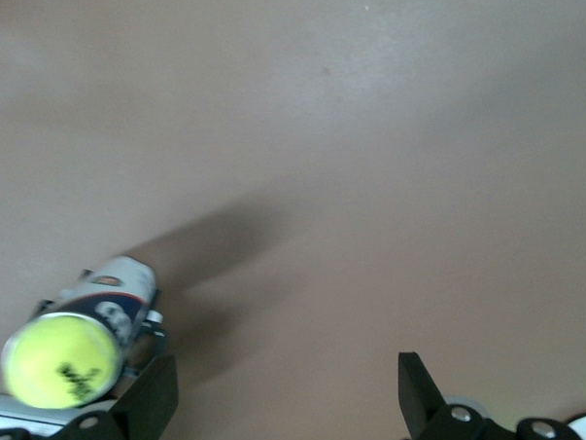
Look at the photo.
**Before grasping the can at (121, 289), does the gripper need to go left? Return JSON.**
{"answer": true}

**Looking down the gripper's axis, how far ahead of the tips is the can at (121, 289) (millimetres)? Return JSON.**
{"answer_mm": 207}

